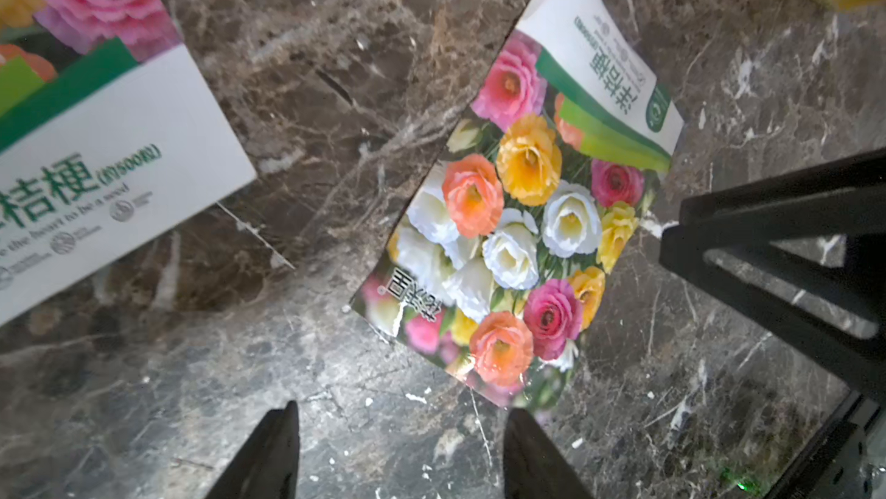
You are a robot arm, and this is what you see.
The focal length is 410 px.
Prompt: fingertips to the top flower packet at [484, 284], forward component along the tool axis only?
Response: It's 81 mm.

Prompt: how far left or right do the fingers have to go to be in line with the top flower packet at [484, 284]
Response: 38 mm right.

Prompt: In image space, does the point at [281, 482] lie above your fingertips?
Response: No.

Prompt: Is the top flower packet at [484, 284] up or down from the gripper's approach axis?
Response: Move down.

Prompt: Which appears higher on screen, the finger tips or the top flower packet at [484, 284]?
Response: In the camera image, the top flower packet at [484, 284] appears higher than the finger tips.

